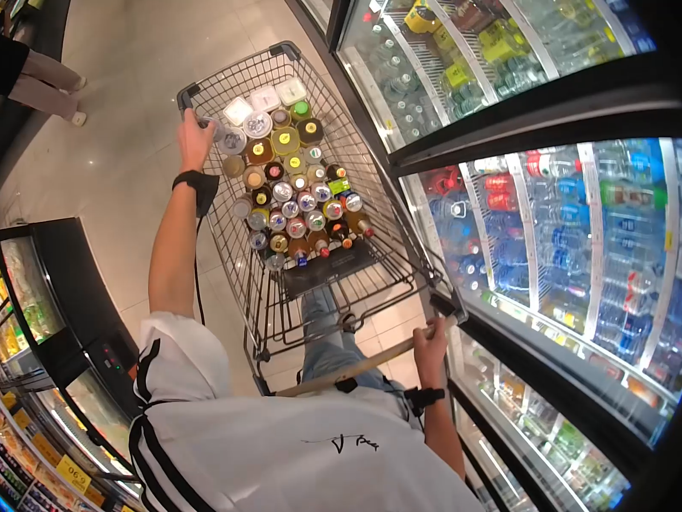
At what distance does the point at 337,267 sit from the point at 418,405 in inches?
17.12

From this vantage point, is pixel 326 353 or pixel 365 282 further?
pixel 365 282

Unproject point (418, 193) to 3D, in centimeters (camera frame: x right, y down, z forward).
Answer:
(33.1, -25.7, 104.7)

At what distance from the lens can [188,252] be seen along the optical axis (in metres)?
0.345

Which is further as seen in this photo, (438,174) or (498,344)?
(438,174)

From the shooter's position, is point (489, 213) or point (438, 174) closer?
point (489, 213)

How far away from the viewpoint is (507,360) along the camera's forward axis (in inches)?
25.77

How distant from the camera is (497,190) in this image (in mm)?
769

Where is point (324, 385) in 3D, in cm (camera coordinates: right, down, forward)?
(-2.9, 29.3, 54.3)

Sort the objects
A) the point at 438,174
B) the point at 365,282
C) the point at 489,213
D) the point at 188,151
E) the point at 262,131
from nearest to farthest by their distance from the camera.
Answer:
1. the point at 188,151
2. the point at 262,131
3. the point at 489,213
4. the point at 438,174
5. the point at 365,282

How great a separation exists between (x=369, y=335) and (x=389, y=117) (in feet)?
3.858

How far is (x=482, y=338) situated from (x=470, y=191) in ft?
1.692

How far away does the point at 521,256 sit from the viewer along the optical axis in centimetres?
80.6

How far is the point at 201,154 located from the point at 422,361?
0.592 meters

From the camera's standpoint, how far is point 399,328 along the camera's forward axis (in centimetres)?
152.8

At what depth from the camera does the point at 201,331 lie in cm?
24.4

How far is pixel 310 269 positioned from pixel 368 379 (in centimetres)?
36.1

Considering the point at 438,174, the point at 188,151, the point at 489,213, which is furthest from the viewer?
the point at 438,174

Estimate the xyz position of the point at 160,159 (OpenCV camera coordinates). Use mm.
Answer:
(-1034, -565, 1183)

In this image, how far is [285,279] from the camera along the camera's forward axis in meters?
0.799

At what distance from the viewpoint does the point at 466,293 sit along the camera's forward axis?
42.42 inches

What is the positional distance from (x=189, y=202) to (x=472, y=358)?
55.67 inches

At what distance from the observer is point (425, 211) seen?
3.514 ft
